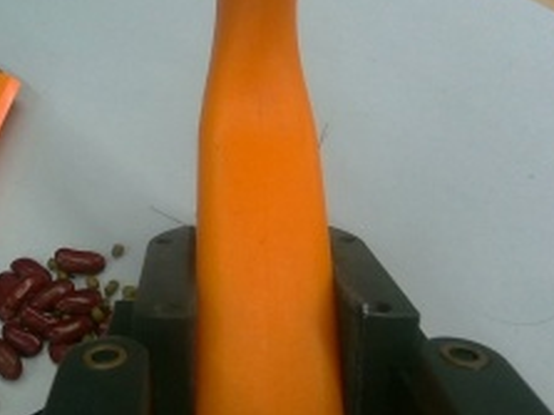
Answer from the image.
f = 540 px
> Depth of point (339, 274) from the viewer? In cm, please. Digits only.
8.9
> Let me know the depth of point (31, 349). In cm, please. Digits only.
15.9
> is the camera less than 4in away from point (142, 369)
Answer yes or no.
yes
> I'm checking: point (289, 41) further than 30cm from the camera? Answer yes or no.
no
